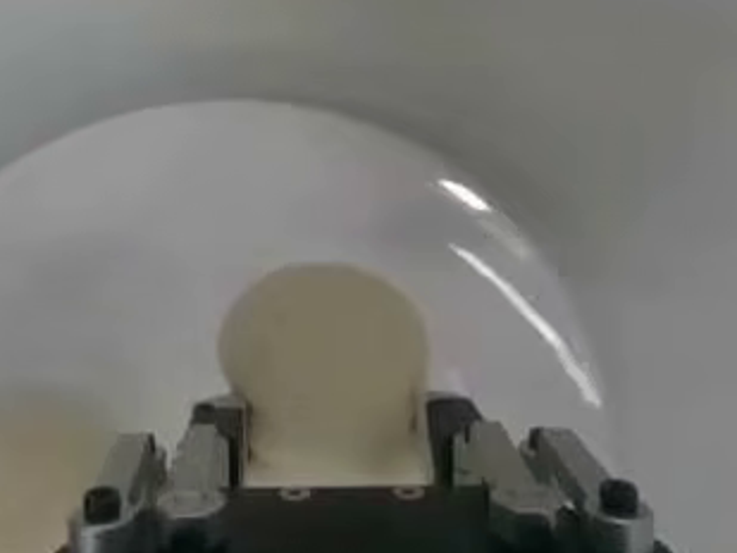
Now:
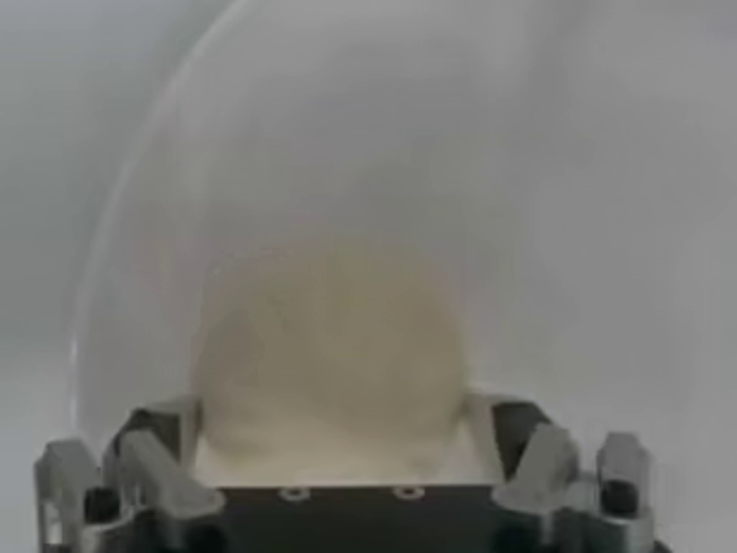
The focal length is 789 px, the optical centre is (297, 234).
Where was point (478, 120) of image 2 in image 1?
[144, 294]
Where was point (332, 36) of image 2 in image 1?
[22, 235]
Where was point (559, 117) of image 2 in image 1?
[209, 291]
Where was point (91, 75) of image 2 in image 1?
out of view
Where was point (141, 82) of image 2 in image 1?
out of view
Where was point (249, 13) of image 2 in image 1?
out of view
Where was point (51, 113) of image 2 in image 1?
out of view
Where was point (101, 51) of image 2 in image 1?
out of view
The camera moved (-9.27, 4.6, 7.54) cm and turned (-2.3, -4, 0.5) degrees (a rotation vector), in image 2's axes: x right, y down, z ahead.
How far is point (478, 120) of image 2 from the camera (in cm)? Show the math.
Same point in image 1: (144, 294)
Lens distortion: small
Corrected for the turn = (144, 294) rotated by (2.3, 4, -0.5) degrees = (201, 263)
Disparity in x = 201 - 478 = -277 px
Pixels from centre = 201 - 297 = -96 px
Depth = (focal length · move right - pixels from centre · move ahead) / disparity = (789 · (-9.27) - (-96) · 7.54) / (-277) = (-7314.03 - (-723.84)) / (-277) = -6590.19 / (-277) = 23.8 cm
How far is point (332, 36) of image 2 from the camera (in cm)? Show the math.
Same point in image 1: (22, 235)
Lens distortion: small
Corrected for the turn = (22, 235) rotated by (2.3, 4, -0.5) degrees = (82, 206)
Disparity in x = 82 - 332 = -250 px
Pixels from centre = 82 - 297 = -215 px
Depth = (focal length · move right - pixels from centre · move ahead) / disparity = (789 · (-9.27) - (-215) · 7.54) / (-250) = (-7314.03 - (-1621.1)) / (-250) = -5692.93 / (-250) = 22.8 cm
